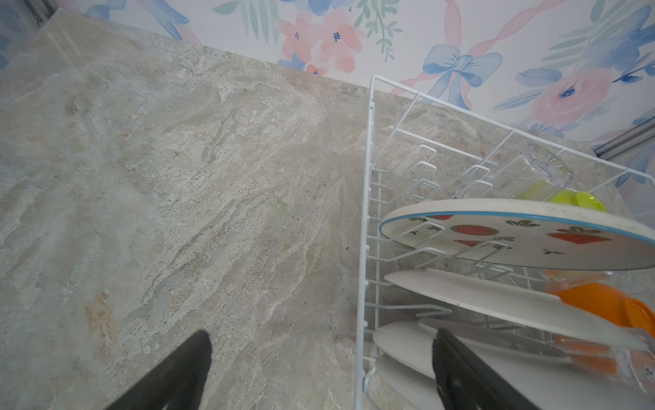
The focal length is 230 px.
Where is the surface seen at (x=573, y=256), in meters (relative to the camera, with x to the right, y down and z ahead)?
(0.251, 0.042, 0.228)

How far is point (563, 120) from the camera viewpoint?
0.529 meters

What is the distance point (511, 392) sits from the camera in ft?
0.206

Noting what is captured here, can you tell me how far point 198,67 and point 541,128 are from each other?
0.751 meters

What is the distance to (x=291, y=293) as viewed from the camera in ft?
0.839

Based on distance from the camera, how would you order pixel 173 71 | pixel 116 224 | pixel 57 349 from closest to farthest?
pixel 57 349 < pixel 116 224 < pixel 173 71

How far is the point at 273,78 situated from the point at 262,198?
220 millimetres

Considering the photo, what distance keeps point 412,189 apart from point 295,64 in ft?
0.996

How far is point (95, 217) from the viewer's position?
23.9cm

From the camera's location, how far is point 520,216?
0.138m

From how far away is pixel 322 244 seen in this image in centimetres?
29.0

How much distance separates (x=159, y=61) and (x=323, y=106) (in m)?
0.259

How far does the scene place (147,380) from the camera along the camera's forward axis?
67mm

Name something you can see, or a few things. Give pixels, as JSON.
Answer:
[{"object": "dish rack", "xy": [368, 170]}]

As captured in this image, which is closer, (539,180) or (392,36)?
(539,180)

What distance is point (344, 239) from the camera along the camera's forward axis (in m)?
0.301

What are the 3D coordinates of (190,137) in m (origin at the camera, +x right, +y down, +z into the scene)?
(-0.178, -0.092, 0.308)

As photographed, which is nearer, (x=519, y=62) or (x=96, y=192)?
(x=96, y=192)
